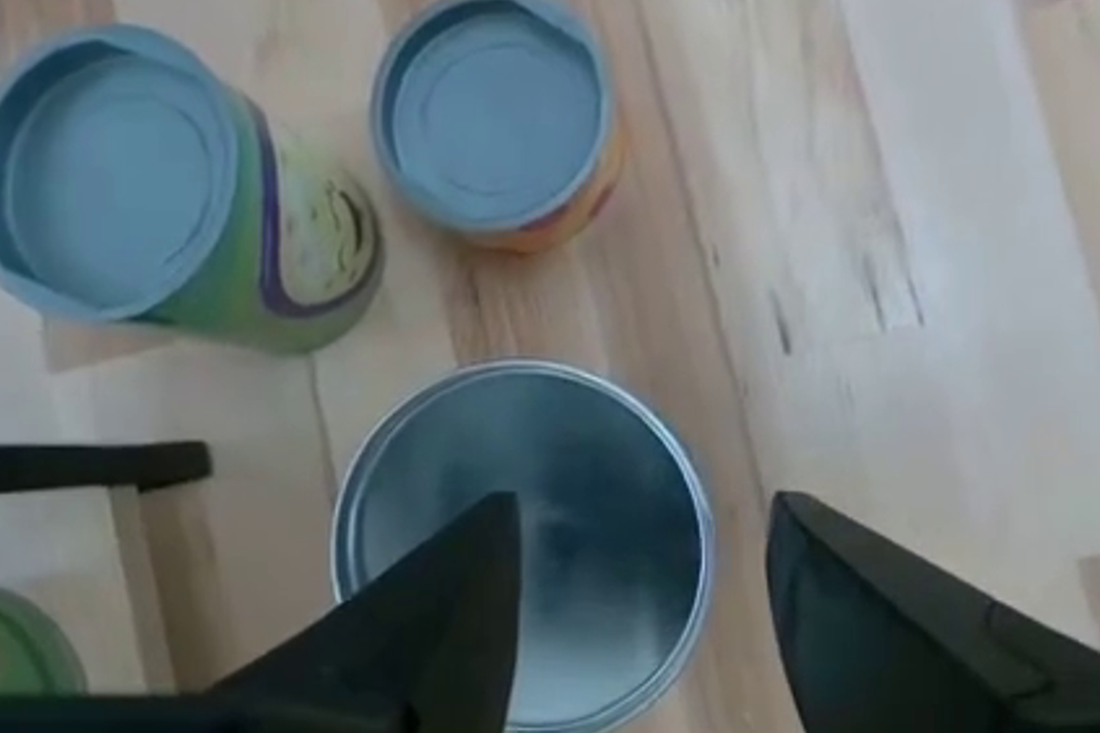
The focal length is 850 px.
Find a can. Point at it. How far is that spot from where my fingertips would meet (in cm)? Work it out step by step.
Where the fingertips would meet: at (654, 529), depth ≈ 10.9 cm
Can: at (162, 214), depth ≈ 18.5 cm
Forward = object depth - fingertip depth = 18.5 - 10.9 = 7.6 cm
Right of the fingertips ≈ -10.1 cm
Down from the fingertips ≈ -5.6 cm
Distance = √(forward² + right² + down²) = √(7.6² + (-10.1)² + (-5.6)²) = 13.8 cm
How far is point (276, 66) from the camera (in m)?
0.266
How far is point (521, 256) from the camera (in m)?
0.250
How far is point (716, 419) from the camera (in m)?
0.238
